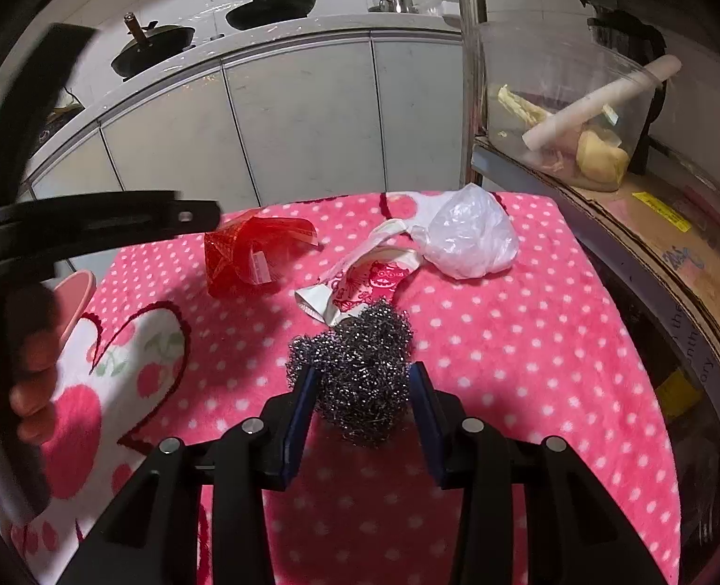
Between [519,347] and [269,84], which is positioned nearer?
[519,347]

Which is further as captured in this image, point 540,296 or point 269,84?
point 269,84

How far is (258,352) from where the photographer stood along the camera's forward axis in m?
0.170

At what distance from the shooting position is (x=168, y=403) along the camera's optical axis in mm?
146

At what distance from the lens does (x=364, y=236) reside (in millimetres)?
237

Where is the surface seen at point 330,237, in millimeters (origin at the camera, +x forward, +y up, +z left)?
(241, 47, 25)

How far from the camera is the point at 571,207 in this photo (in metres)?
0.223

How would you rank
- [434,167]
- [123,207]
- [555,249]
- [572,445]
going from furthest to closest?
[434,167]
[555,249]
[572,445]
[123,207]

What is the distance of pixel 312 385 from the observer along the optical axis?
0.103m

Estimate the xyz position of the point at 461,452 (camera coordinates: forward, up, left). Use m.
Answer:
(0.067, -0.043, -0.027)

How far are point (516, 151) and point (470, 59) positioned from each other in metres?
0.150

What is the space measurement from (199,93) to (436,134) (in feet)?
2.319

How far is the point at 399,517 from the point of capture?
98 millimetres

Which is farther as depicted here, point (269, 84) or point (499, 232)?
point (269, 84)

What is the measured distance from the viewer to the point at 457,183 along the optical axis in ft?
3.092

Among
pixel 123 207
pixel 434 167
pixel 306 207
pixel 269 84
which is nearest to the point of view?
pixel 123 207

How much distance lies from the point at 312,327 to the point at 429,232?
3.78 inches

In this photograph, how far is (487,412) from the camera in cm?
12.8

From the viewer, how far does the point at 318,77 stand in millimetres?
596

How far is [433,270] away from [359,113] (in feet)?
2.278

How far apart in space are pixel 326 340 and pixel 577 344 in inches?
6.03

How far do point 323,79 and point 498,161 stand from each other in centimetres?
55.6

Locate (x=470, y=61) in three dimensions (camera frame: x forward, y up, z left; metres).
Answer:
(0.273, 0.312, -0.148)
